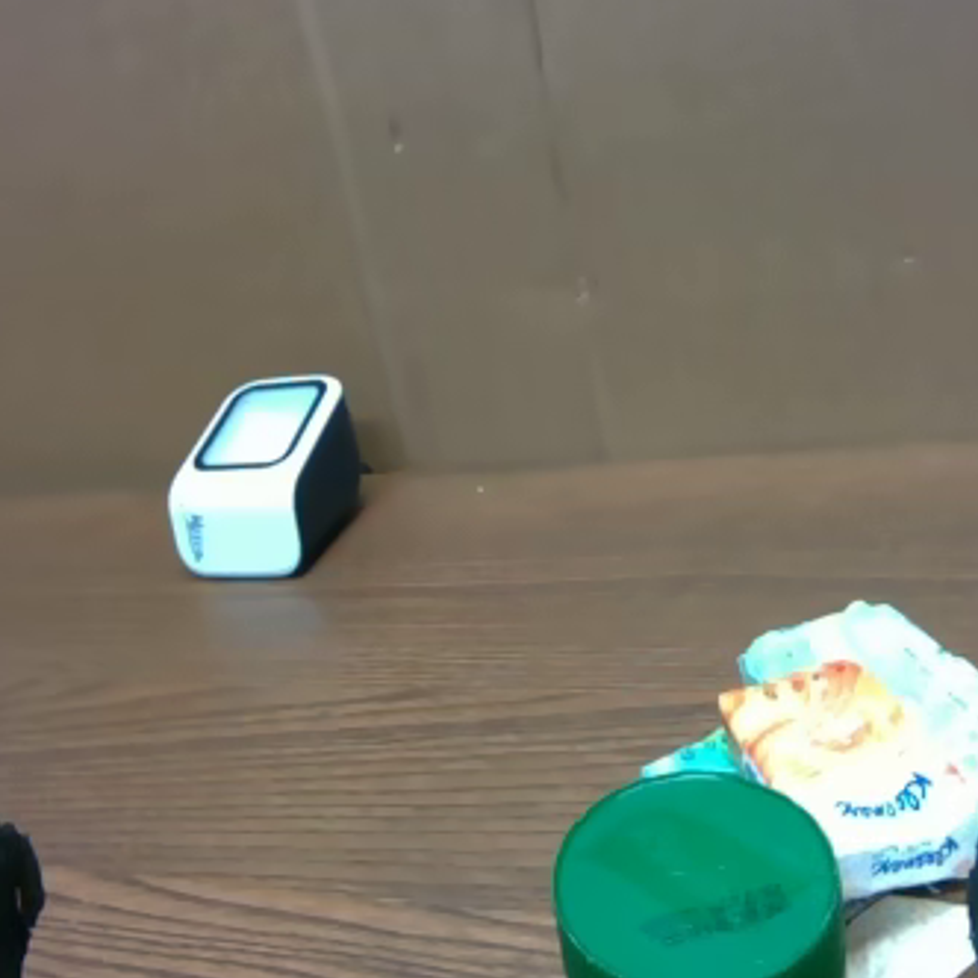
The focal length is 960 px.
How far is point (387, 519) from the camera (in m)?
0.632
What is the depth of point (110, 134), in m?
0.656
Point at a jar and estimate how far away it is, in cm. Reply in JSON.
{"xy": [693, 867], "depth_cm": 21.8}
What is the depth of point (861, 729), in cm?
28.9
